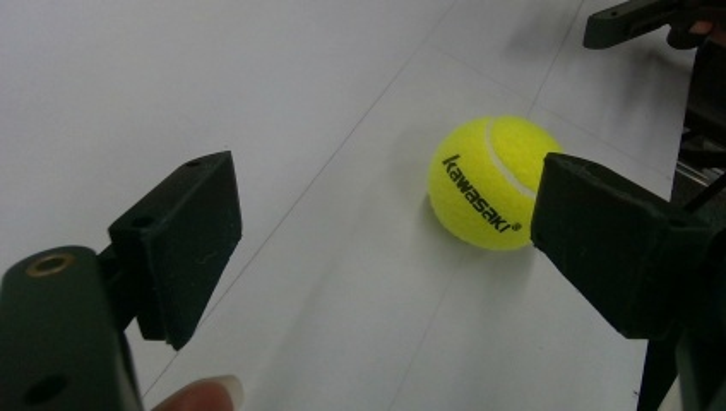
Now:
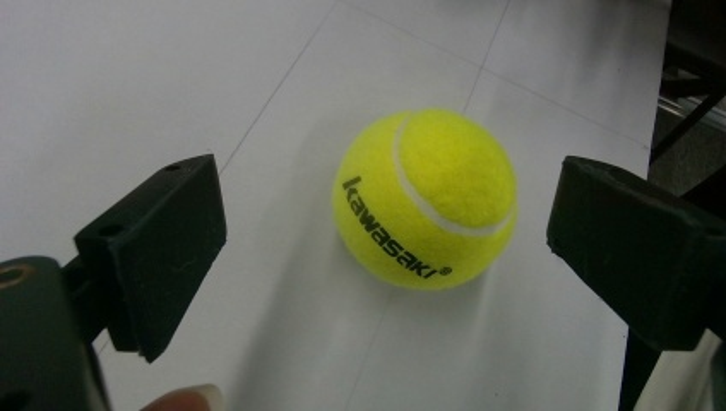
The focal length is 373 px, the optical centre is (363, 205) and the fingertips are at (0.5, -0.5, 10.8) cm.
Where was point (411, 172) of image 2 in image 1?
[499, 151]
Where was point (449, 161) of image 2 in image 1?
[526, 147]
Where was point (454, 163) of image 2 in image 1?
[530, 148]
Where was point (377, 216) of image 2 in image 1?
[471, 181]
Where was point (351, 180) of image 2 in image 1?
[451, 157]
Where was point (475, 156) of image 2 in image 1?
[544, 146]
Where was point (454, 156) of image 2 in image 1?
[530, 144]
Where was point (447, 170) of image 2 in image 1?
[525, 152]
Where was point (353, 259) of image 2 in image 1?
[438, 224]
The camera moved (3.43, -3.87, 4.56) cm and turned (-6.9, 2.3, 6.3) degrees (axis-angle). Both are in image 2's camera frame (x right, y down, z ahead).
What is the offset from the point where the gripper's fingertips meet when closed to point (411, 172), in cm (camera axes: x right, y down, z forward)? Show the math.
In image 1: (499, 151)
Lens distortion: small
Without the rotation = (499, 151) rotated by (6.9, -2.3, -6.3) degrees = (476, 91)
Disparity in y = 91 - 172 = -81 px
Pixels from centre = 91 - 205 = -114 px
Depth = (focal length × move down - pixels from centre × move ahead) / disparity = (373 × (-3.87) - (-114) × 4.56) / (-81) = (-1443.51 - (-519.84)) / (-81) = -923.67 / (-81) = 11.4 cm
Right of the camera = (x - centre x) × depth / focal length = (411 - 363) × 11.4 / 373 = 1.5 cm
Down from the camera = (y - centre y) × depth / focal length = (172 - 205) × 11.4 / 373 = -1.0 cm
From the fingertips = (right, down, depth) - fingertips = (1.5, -1.0, 11.4) - (0.5, -0.5, 10.8) = (1.0, -0.5, 0.6) cm
Between the fingers? maybe
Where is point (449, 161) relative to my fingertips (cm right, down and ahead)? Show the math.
In image 1: (526, 147)
Lens distortion: small
Without the rotation = (526, 147) rotated by (6.9, -2.3, -6.3) degrees = (503, 84)
Disparity in y = 84 - 161 = -77 px
Pixels from centre = 84 - 205 = -121 px
Depth = (focal length × move down - pixels from centre × move ahead) / disparity = (373 × (-3.87) - (-121) × 4.56) / (-77) = (-1443.51 - (-551.76)) / (-77) = -891.75 / (-77) = 11.6 cm
Right of the camera = (x - centre x) × depth / focal length = (449 - 363) × 11.6 / 373 = 2.7 cm
Down from the camera = (y - centre y) × depth / focal length = (161 - 205) × 11.6 / 373 = -1.4 cm
From the fingertips = (right, down, depth) - fingertips = (2.7, -1.4, 11.6) - (0.5, -0.5, 10.8) = (2.2, -0.9, 0.8) cm
Between the fingers? maybe
